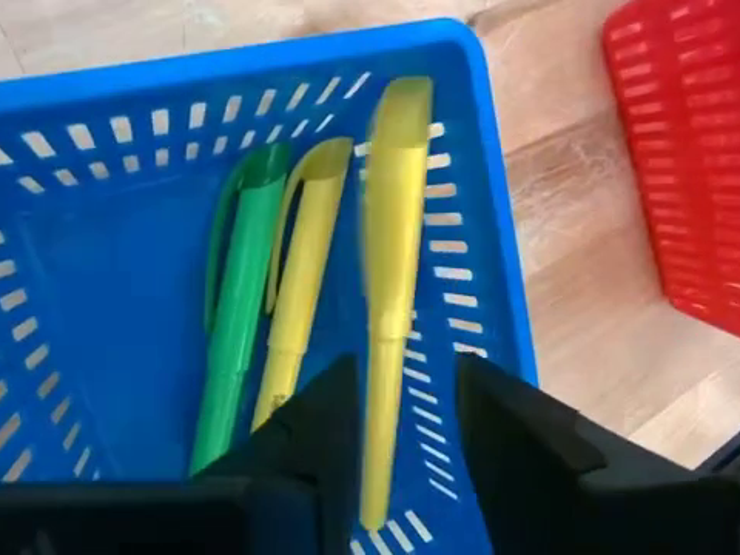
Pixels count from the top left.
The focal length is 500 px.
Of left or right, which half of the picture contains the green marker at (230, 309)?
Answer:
Left.
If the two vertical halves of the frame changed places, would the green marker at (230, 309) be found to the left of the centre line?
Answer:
No.
